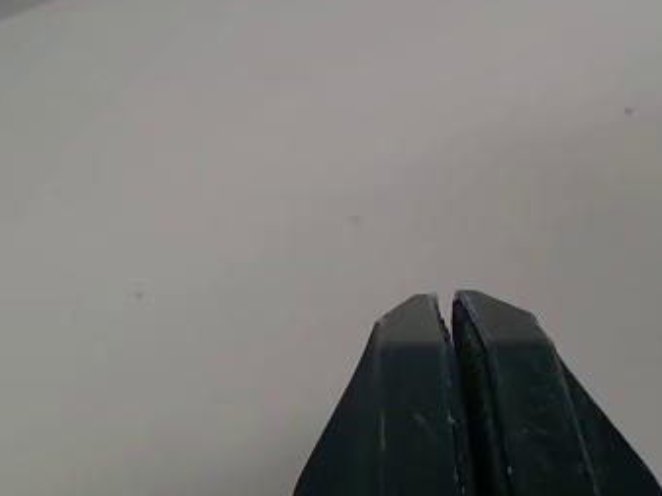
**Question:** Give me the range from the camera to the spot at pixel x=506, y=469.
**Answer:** about 0.063 metres

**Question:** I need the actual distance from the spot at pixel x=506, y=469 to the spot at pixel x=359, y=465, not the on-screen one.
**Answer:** about 0.012 metres

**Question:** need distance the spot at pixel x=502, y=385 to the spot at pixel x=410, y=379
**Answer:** about 0.009 metres

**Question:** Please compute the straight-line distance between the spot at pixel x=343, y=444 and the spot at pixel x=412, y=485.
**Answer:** about 0.009 metres

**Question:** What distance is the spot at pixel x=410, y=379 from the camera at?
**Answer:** about 0.073 metres

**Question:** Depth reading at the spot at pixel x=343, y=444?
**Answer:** about 0.070 metres

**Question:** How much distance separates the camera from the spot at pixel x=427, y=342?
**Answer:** about 0.079 metres

